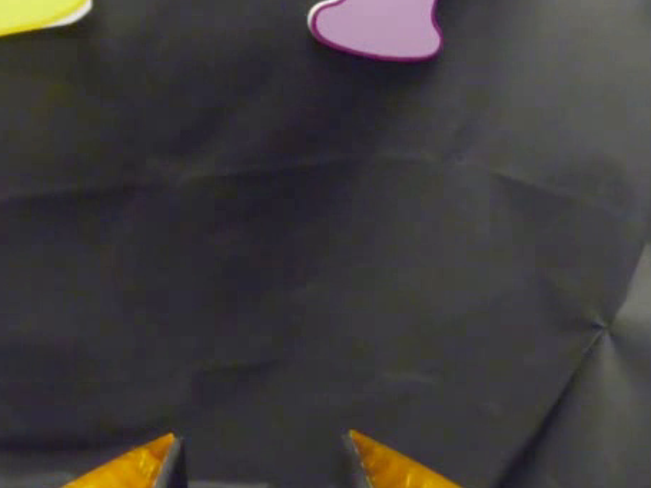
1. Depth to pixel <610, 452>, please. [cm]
Close to 50.8 cm.
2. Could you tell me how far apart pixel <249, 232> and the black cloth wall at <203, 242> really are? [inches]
roughly 2.0 in
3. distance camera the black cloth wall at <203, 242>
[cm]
48.4 cm or so.
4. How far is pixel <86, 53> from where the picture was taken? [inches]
I'd estimate 13.0 in.
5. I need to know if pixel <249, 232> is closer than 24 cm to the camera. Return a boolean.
false
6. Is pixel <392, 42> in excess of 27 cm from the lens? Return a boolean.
true
